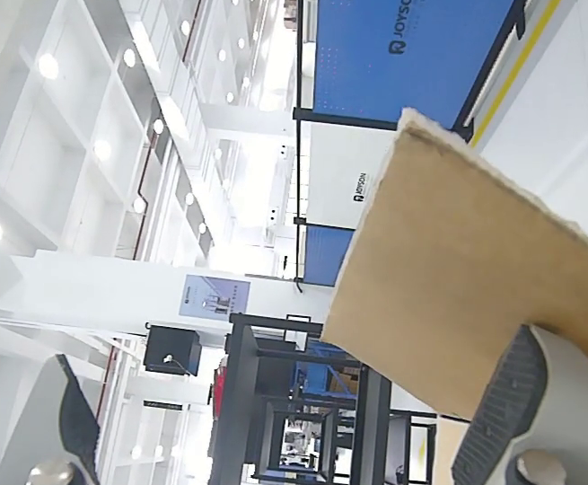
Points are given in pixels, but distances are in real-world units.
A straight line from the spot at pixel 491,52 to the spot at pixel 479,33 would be 0.14 m long.
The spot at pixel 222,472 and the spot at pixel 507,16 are 2.49 m apart.
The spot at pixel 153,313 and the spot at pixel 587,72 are 3.80 m apart.
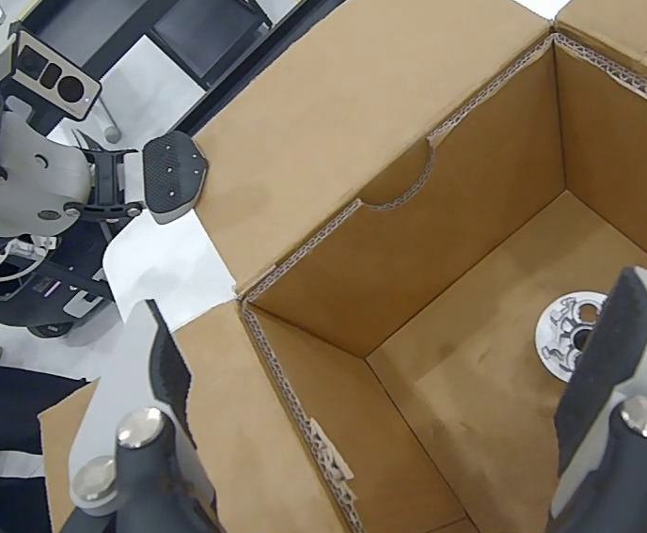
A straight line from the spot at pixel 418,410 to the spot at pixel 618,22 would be 0.28 m long.
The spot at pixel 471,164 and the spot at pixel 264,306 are 0.15 m apart.
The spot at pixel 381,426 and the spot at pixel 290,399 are 0.09 m apart.
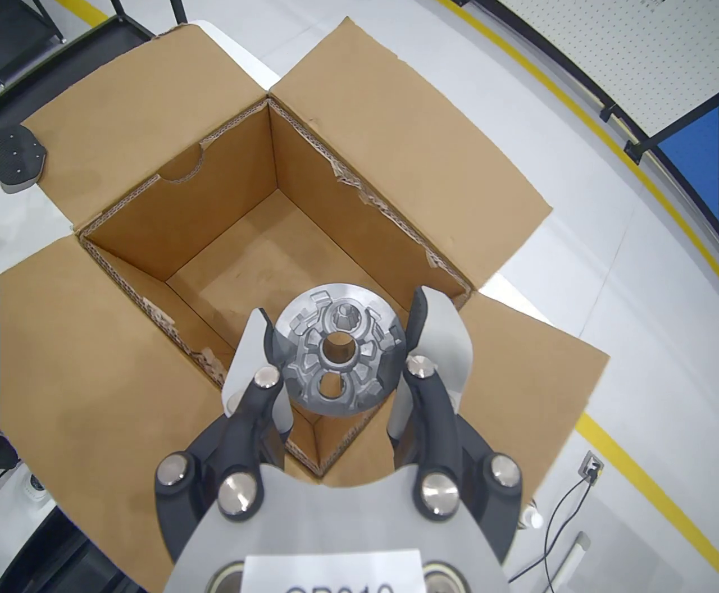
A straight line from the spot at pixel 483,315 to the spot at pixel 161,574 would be 0.33 m long.
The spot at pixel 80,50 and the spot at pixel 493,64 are 1.92 m apart.
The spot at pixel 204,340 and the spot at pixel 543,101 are 2.17 m apart.
